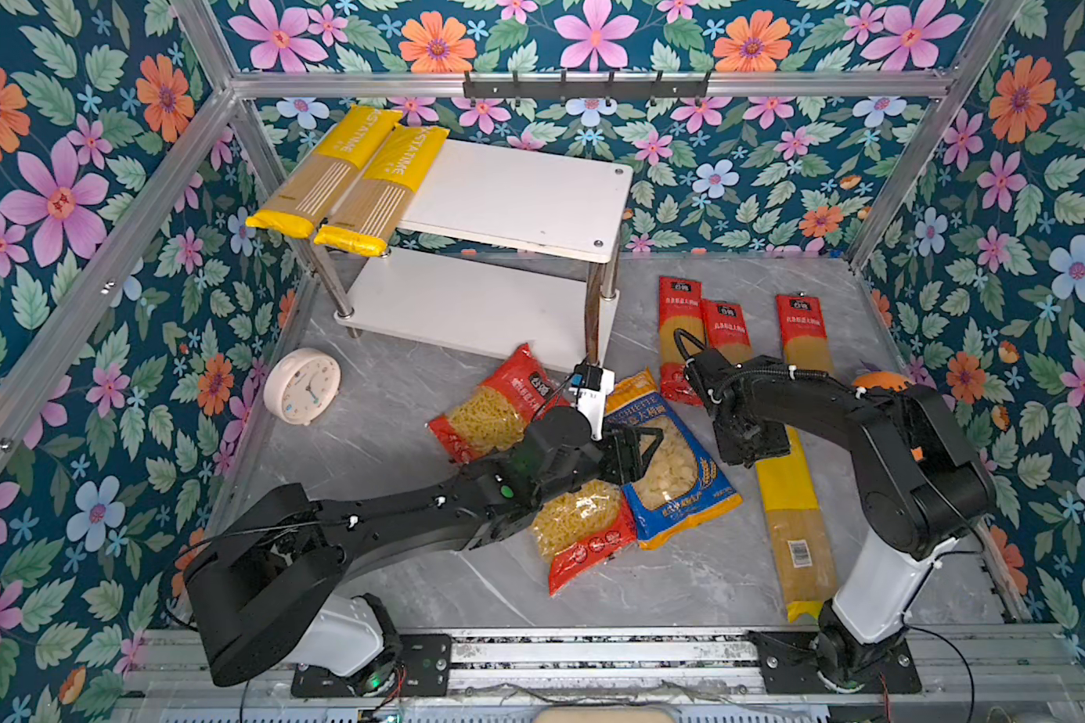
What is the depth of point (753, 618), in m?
0.80
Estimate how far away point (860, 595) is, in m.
0.62
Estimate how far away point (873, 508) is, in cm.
52.4
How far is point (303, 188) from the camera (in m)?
0.80
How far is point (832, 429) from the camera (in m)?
0.58
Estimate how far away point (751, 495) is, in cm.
89.9
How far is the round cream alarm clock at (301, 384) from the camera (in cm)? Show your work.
Opposite edges: (266, 369), (336, 398)
Actual size ≈ 13.3 cm
Apparent size = √((336 - 266)² + (398 - 369)²) = 76 px
Focal length ≈ 570 px
Depth = focal length × actual size / apparent size = 570 × 13.3 / 76 = 99.8 cm
